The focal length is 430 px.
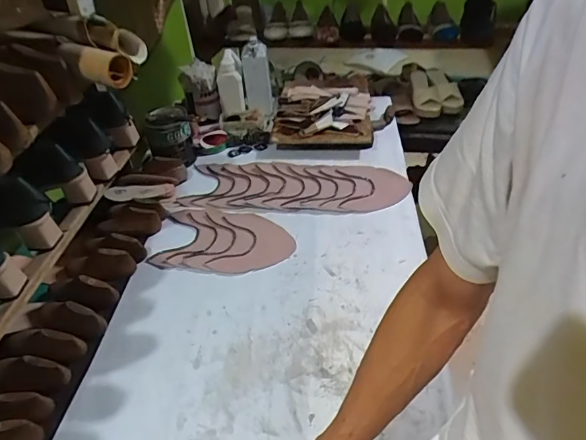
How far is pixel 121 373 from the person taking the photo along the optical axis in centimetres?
69.5

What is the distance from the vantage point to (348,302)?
0.774m

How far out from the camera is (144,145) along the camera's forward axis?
1.171 metres

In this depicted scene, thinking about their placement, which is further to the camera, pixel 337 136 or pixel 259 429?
pixel 337 136

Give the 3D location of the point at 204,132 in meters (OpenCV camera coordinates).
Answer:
(-0.246, -0.242, 1.197)

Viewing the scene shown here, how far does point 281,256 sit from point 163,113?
47.4cm

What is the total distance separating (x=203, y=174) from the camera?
107.9 cm

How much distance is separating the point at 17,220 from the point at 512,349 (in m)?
0.741

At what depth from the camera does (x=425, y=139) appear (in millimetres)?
1440

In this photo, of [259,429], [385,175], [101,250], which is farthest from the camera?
[385,175]

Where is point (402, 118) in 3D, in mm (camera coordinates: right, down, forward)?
(367, -341, 1454)

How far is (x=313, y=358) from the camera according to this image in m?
0.695

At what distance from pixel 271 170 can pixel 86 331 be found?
55.0cm

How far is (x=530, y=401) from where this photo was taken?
0.913 ft

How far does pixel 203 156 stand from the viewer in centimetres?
113.7

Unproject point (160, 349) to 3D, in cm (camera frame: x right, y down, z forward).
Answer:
(-21.9, 21.4, 71.6)

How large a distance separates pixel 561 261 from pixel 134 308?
714 millimetres

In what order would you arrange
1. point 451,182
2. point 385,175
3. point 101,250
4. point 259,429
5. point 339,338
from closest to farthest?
point 451,182, point 259,429, point 339,338, point 101,250, point 385,175

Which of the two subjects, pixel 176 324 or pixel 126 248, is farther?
pixel 126 248

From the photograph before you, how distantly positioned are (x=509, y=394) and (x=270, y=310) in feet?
1.673

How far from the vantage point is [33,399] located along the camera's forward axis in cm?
62.7

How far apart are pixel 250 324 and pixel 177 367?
139mm

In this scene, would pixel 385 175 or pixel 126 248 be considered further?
pixel 385 175
